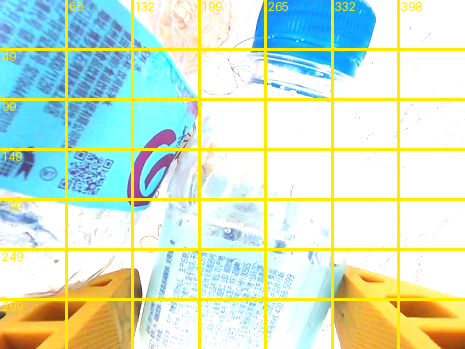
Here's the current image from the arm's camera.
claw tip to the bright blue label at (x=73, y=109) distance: 7.0 centimetres
